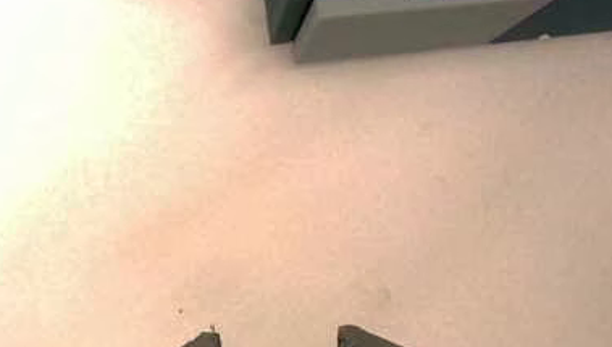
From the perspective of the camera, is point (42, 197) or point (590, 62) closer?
point (42, 197)

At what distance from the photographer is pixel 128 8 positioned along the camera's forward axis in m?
0.354

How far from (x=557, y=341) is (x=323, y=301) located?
12.7cm

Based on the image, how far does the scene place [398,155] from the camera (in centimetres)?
37.1

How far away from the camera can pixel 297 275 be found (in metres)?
0.359

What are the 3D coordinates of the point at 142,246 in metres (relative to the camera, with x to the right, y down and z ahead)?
(-0.083, 0.037, 0.348)

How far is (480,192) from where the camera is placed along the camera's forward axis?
1.234 feet

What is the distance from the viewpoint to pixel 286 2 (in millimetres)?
299

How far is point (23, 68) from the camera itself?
34.4cm

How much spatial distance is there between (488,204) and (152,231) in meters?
0.175

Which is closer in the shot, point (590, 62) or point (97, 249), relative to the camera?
point (97, 249)

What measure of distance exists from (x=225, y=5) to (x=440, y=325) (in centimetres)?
19.9

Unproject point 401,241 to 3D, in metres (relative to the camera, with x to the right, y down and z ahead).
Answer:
(0.048, 0.036, 0.368)

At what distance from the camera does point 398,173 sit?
0.370 metres

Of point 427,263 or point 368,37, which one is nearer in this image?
point 368,37

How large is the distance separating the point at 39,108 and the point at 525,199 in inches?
10.02

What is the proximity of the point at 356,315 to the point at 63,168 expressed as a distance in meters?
0.167

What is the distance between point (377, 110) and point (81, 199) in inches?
6.20

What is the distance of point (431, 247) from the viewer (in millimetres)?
370

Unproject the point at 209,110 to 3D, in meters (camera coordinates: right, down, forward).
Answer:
(-0.050, -0.032, 0.358)

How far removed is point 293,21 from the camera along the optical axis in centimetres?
32.5
